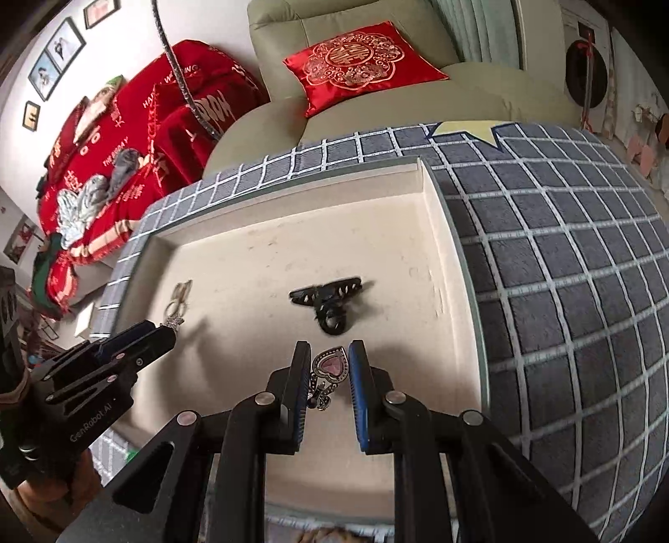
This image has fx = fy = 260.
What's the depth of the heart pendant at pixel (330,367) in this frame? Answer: 11.9 cm
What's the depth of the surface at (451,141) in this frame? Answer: 21.4 cm
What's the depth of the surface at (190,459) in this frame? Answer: 4.8 cm
